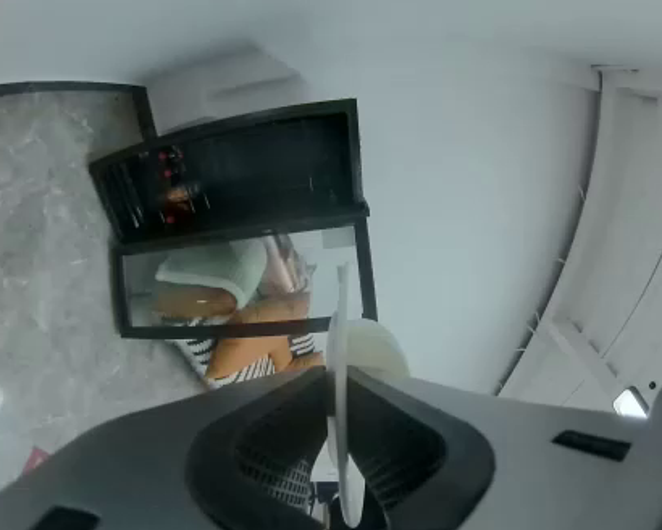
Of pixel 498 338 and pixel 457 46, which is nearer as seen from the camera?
pixel 457 46

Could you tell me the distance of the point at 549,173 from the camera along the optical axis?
1156 mm

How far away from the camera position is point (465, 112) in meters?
0.982

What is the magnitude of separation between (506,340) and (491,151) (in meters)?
1.837

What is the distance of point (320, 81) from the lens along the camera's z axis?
0.898 metres

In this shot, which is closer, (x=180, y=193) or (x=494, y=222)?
(x=180, y=193)

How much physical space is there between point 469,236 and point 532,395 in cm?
227.8

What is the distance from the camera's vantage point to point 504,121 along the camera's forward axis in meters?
1.001

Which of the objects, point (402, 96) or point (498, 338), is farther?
point (498, 338)

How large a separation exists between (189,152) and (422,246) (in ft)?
4.251

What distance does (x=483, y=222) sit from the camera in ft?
4.319

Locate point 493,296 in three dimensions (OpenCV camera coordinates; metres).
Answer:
(1.250, 0.259, 1.664)

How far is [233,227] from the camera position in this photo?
2.521 ft

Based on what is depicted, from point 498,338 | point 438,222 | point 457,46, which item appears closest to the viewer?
point 457,46

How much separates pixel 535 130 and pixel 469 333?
160.9 cm

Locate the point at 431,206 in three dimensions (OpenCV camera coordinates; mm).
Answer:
(555, -322, 1249)

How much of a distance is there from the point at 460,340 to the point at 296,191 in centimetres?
183.7

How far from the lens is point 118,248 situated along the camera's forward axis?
30.89 inches

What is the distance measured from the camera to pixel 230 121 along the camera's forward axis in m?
0.626

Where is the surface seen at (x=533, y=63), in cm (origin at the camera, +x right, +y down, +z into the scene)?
(108.0, -106.4, 80.7)

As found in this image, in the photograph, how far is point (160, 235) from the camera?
80.2cm

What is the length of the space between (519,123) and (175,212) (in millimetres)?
1750

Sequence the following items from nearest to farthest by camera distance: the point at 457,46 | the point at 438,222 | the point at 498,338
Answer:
the point at 457,46
the point at 438,222
the point at 498,338
